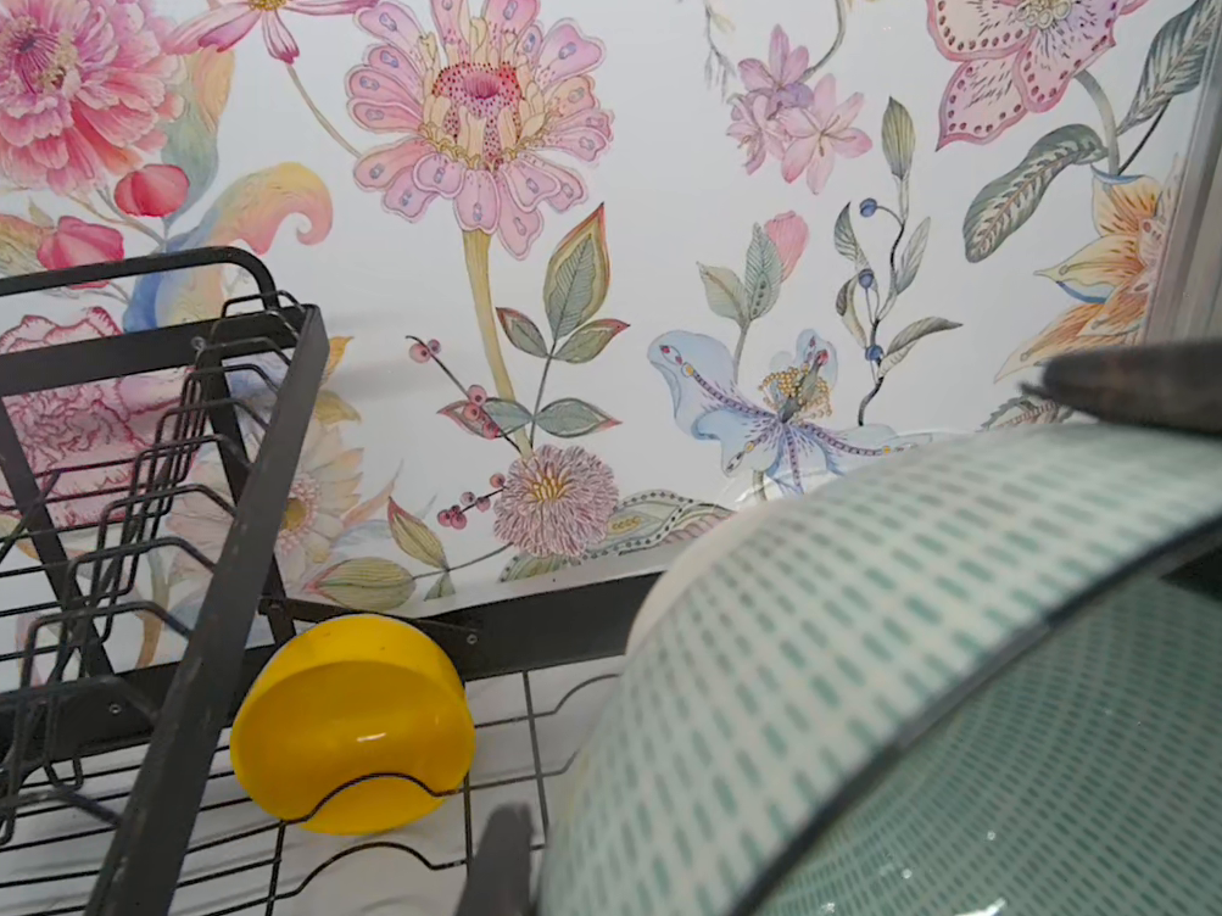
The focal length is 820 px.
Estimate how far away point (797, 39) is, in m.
0.487
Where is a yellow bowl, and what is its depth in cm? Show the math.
Pixel: (352, 720)
Edges: (247, 792), (456, 671)
Size in pixels = √((456 - 247)² + (792 - 671)²) = 241 px
True size ≈ 11.6 cm
Depth = focal length × true size / size in pixels = 820 × 11.6 / 241 = 39.5 cm
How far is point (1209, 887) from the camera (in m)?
0.112
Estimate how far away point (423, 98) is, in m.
0.462
